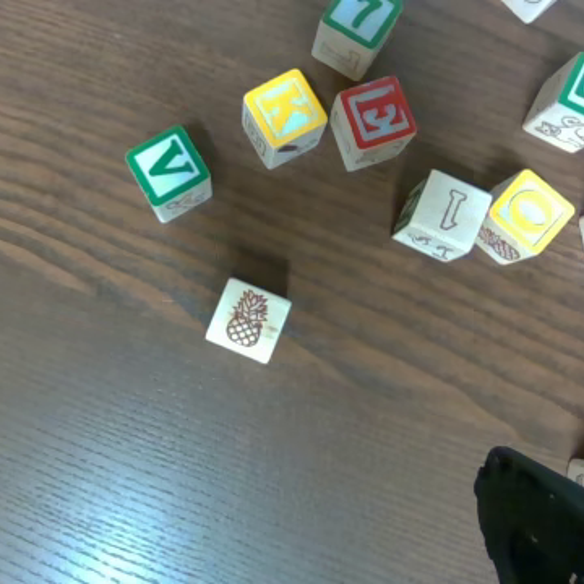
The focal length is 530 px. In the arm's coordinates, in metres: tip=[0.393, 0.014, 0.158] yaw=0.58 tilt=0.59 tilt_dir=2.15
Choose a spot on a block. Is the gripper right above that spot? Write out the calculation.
Block: at (284, 114)
Where the gripper would land: (214, 407)
Gap right in the image ≈ 0.030 m
Gap up in the image ≈ 0.135 m
Image right, in the arm's axes = (cos(yaw), sin(yaw)) = (cos(0.58), sin(0.58)) = (0.836, 0.548)
Image up, in the arm's axes = (-sin(yaw), cos(yaw)) = (-0.548, 0.836)
Move = gap right × image right + gap up × image up = 0.030 × (0.836, 0.548) + 0.135 × (-0.548, 0.836) = (-0.049, 0.129) m
Goal = tip + move = (0.393, 0.014) + (-0.049, 0.129) = (0.344, 0.143) m
Length of the move = √((-0.049)² + 0.129²) = 0.138 m
Lined up (within 0.02 m)? 0.138 ≥ 0.02, so no
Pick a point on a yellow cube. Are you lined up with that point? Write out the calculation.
Yellow cube: at (529, 213)
Where the gripper would land: (214, 407)
Gap right in the image ≈ 0.140 m
Gap up in the image ≈ 0.090 m
Image right, in the arm's axes = (cos(yaw), sin(yaw)) = (cos(0.58), sin(0.58)) = (0.836, 0.548)
Image up, in the arm's axes = (-sin(yaw), cos(yaw)) = (-0.548, 0.836)
Move = gap right × image right + gap up × image up = 0.140 × (0.836, 0.548) + 0.090 × (-0.548, 0.836) = (0.068, 0.152) m
Goal = tip + move = (0.393, 0.014) + (0.068, 0.152) = (0.461, 0.166) m
Length of the move = √(0.068² + 0.152²) = 0.167 m
Lined up (within 0.02 m)? 0.167 ≥ 0.02, so no
